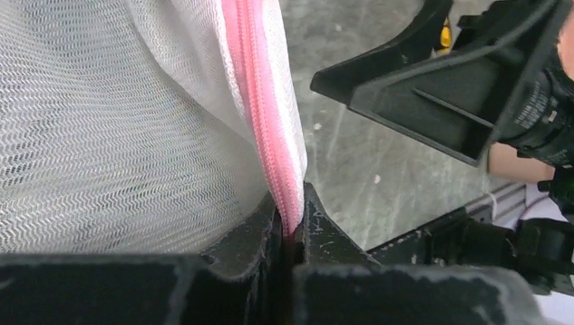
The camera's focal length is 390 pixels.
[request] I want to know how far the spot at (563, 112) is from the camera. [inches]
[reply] 9.5 inches
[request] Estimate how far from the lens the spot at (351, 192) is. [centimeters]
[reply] 38.3 centimeters
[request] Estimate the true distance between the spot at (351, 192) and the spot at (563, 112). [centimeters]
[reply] 19.4 centimeters
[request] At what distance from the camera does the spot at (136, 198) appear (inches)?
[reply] 5.9 inches
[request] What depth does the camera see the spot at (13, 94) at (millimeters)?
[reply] 132 millimeters
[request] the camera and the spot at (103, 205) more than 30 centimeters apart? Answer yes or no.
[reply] no
